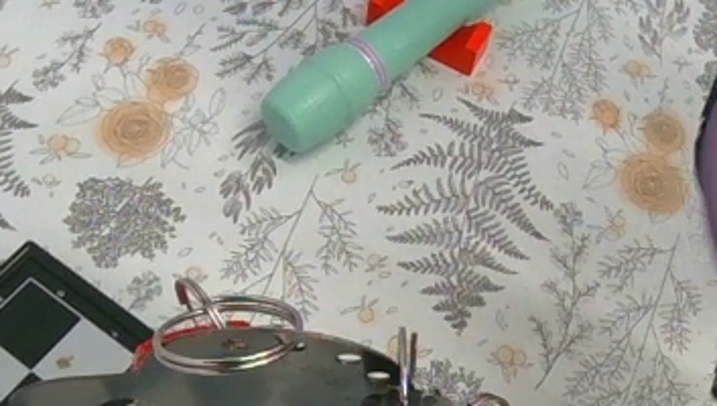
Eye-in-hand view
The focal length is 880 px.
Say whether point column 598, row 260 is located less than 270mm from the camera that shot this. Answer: no
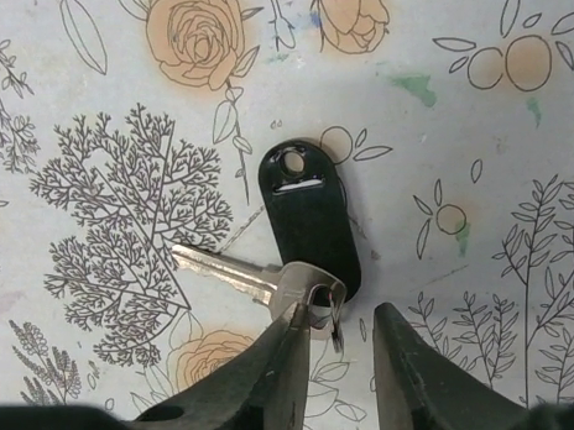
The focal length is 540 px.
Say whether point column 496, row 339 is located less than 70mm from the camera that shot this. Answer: no
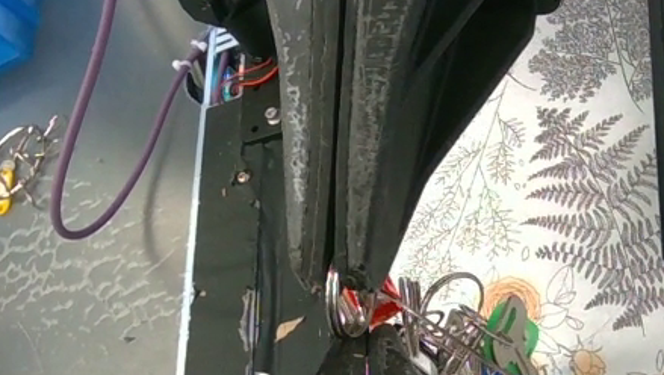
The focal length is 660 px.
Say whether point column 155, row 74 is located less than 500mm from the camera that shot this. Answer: no
